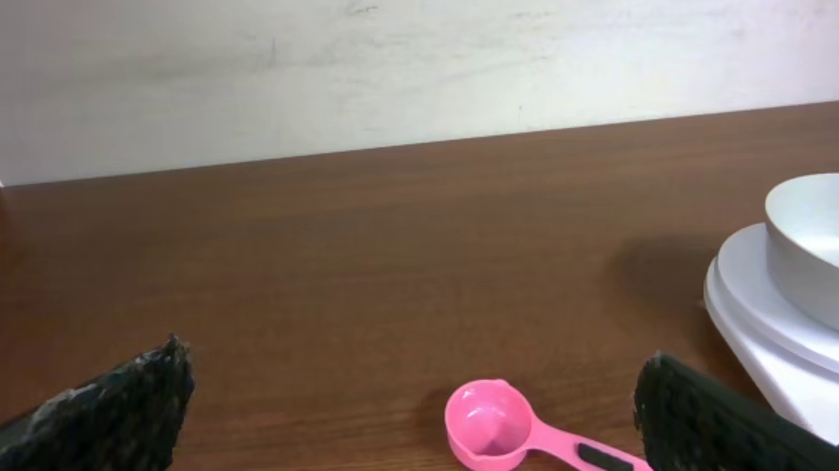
If the robot was trying to centre the white scale located at 819,370, did its aim overshoot to the right?
Answer: no
After turning this image 90 degrees to the right, is the white scale located at 819,370 in the bottom or top half?
Answer: bottom
